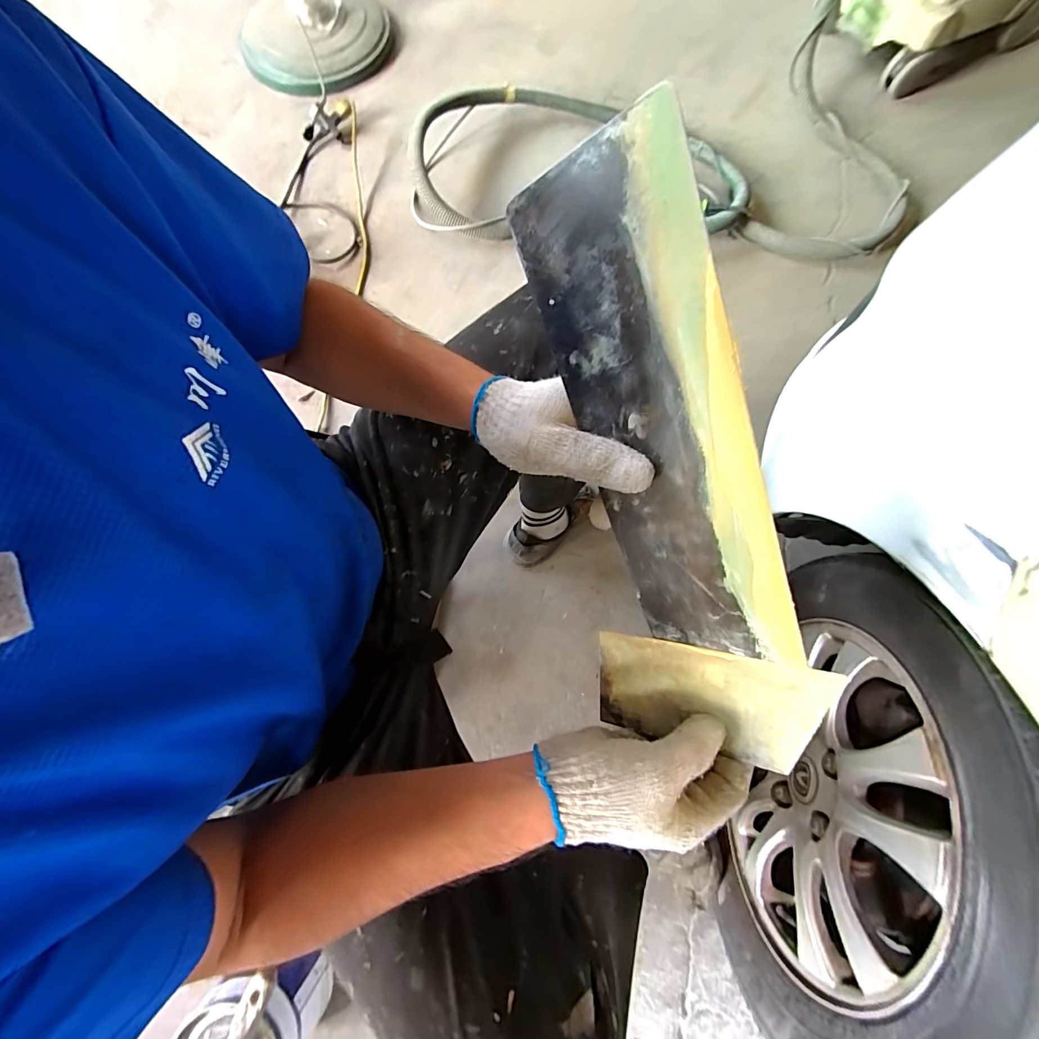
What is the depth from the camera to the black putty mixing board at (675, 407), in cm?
23.7
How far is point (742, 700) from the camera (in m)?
0.290
